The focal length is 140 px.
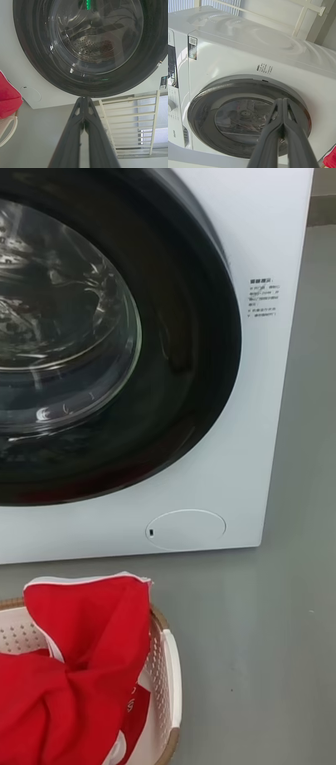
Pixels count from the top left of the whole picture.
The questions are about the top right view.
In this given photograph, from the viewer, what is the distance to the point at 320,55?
0.529 m

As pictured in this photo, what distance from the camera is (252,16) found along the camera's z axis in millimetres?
1077

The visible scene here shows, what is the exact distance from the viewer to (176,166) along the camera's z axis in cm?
162.7

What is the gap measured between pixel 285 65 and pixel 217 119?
0.339m

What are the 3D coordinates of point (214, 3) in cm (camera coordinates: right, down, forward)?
(-29.2, -61.4, 106.8)

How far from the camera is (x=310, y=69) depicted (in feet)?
1.306

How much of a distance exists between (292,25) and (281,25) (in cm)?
9.5

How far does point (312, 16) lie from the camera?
0.988 metres

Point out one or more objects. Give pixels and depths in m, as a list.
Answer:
- door (203,111): 0.501 m

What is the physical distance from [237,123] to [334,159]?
38.5 cm

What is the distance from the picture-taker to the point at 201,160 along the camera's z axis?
65.43 inches

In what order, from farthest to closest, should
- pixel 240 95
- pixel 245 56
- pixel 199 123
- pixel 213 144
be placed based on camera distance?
pixel 213 144 > pixel 199 123 > pixel 240 95 > pixel 245 56

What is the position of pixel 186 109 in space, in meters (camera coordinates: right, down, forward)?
(-0.241, 0.093, 0.555)

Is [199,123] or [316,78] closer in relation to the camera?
[316,78]

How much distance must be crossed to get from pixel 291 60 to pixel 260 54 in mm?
103

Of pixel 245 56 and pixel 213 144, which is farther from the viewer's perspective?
pixel 213 144

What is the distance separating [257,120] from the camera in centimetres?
56.4

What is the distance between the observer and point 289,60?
0.415m
